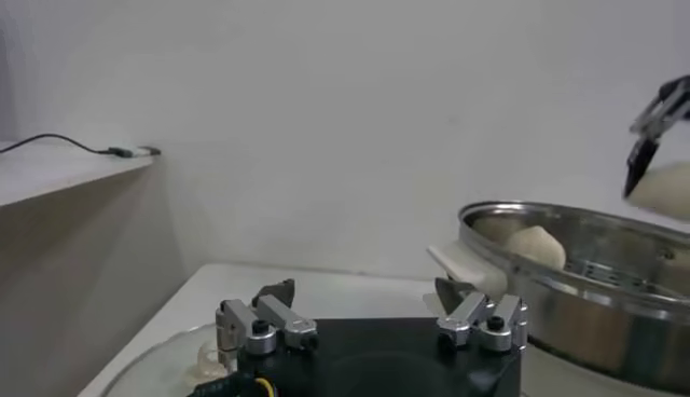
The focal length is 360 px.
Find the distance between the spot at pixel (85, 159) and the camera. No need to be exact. 0.57 meters.
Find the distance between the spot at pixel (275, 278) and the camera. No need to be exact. 0.68 meters.
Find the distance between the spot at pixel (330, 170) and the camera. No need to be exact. 0.68 meters.
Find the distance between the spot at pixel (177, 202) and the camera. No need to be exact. 0.70 meters.
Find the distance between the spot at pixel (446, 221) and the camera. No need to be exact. 0.70 meters.
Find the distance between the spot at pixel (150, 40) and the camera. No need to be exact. 0.62 meters.
